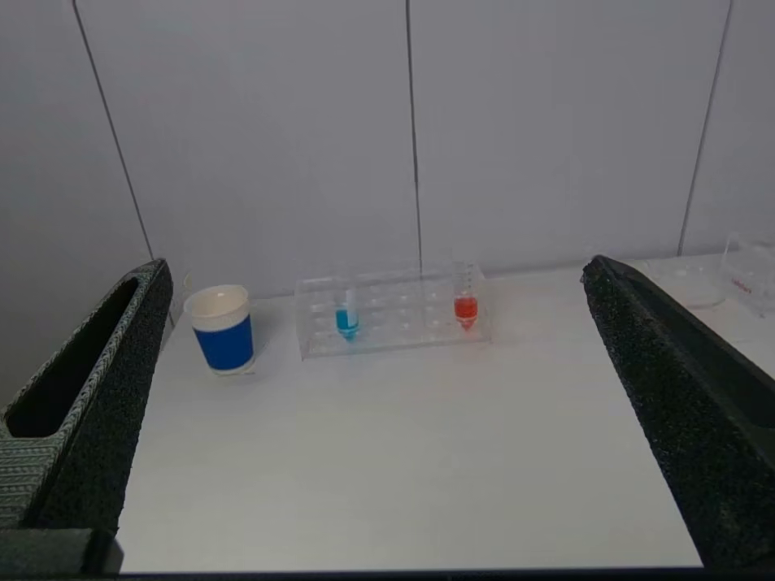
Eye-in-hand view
Report the point-to-point distance between the red-pigment test tube near (465, 300) and the blue-pigment test tube near (346, 319). In centimeters, please. A rough figure will do. Format: JSON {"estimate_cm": 15}
Determine the length of the blue-and-white paper cup near (221, 330). In centimeters, please. A rough figure will do. Format: JSON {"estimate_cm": 11}
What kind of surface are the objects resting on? A flat white surface
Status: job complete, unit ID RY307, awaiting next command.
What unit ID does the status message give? RY307
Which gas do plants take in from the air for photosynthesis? Carbon dioxide
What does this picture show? Two dark gripper fingers frame a white work surface holding a paper cup and a clear rack with two tubes of coloured liquid.
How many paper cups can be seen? One
